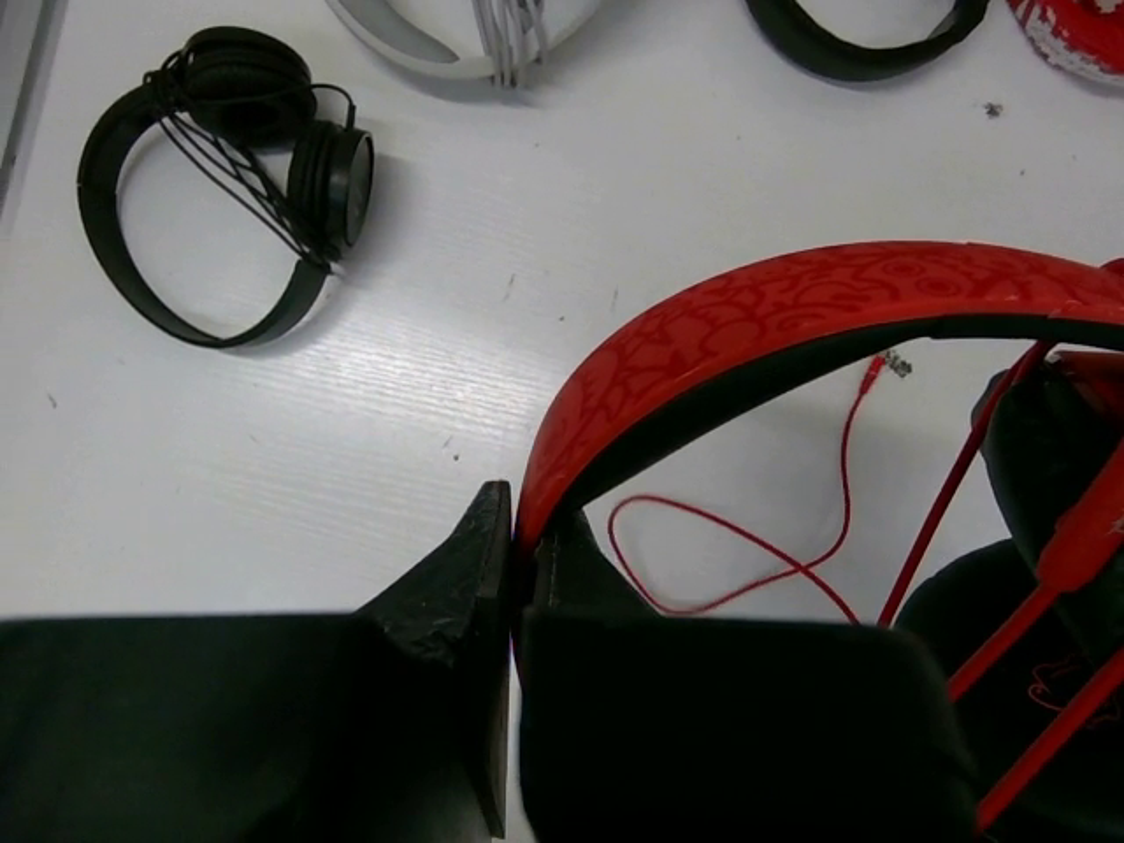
[request] Estimate the camera's range to the headband located at 785,25.
[reply] 39.6 cm
[request] Width of the headphones located at 243,86 please.
[reply] 14.9 cm
[request] Depth of the headphones located at 243,86 from the viewer?
[reply] 35.9 cm
